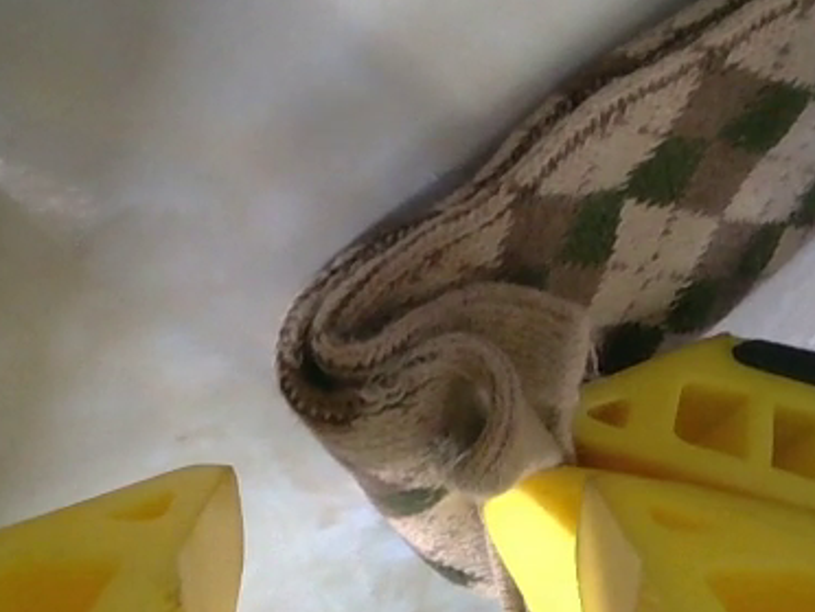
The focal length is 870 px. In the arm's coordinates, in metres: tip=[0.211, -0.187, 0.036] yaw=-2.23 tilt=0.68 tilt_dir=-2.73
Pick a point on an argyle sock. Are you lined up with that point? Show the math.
Argyle sock: at (704, 123)
Where the gripper would land if it went straight down: (379, 470)
Gap right in the image ≈ 0.055 m
Gap up in the image ≈ 0.021 m
Image right, in the arm's axes = (cos(yaw), sin(yaw)) = (cos(-2.23), sin(-2.23)) = (-0.612, -0.790)
Image up, in the arm's axes = (-sin(yaw), cos(yaw)) = (0.790, -0.612)
Move = gap right × image right + gap up × image up = 0.055 × (-0.612, -0.790) + 0.021 × (0.790, -0.612) = (-0.017, -0.056) m
Target = tip + move = (0.211, -0.187) + (-0.017, -0.056) = (0.194, -0.243) m
Distance to move = √((-0.017)² + (-0.056)²) = 0.059 m
Lined up (within 0.02 m)? 0.059 ≥ 0.02, so no
